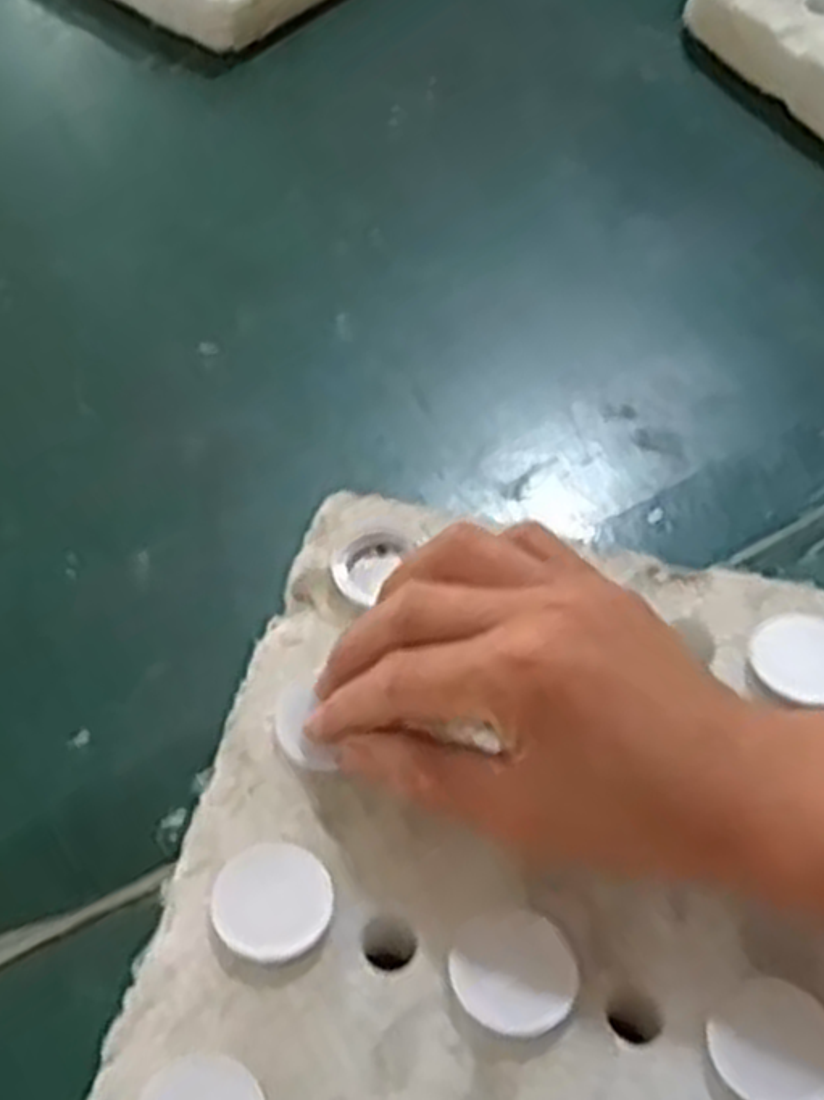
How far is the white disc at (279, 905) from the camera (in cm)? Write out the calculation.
Opposite edges: (208, 905), (334, 905)
True span ≈ 3.6 cm
Span in the image = 334 − 208 = 126 px
Focal length ≈ 1290 px
Depth = focal length × true span / span in the image = 1290 × 3.6 / 126 = 36.9 cm
